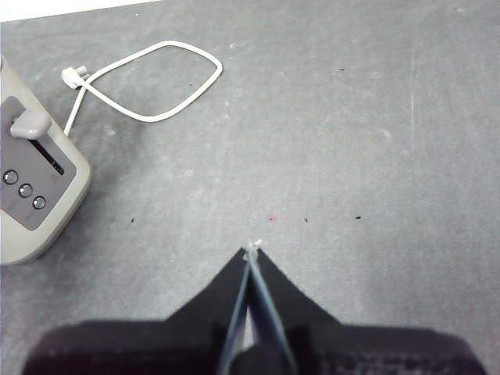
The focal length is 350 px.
the button near (11, 175) depth along approach from the jaw tips (inches): 7.3
the button near (11, 175) lateral position vs fingertips (inches): 8.7 to the left
